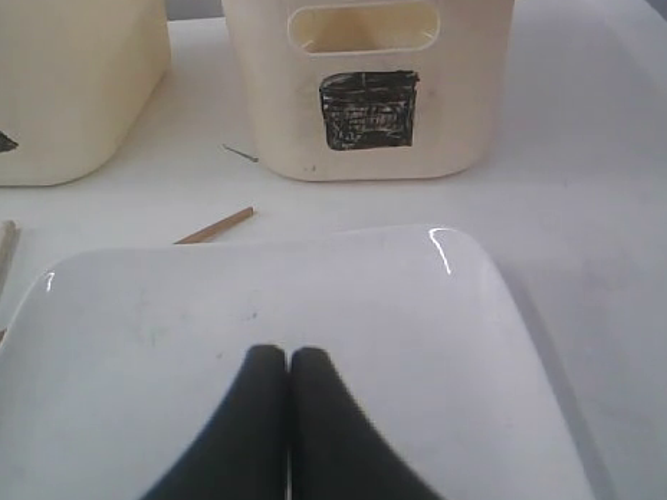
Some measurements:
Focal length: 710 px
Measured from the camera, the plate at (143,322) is 13.1 inches away.
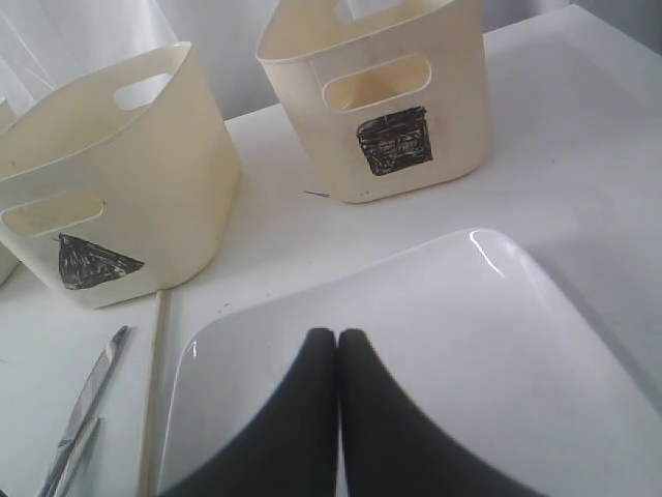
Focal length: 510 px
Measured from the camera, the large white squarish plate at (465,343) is 12.2 inches away.
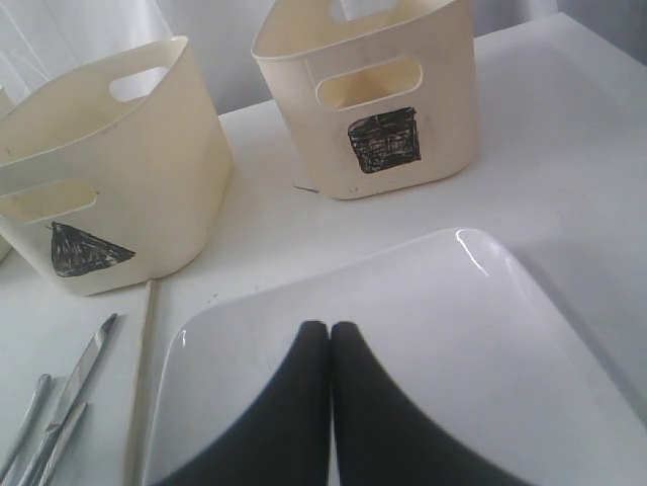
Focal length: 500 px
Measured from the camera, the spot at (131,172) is 14.2 inches away.
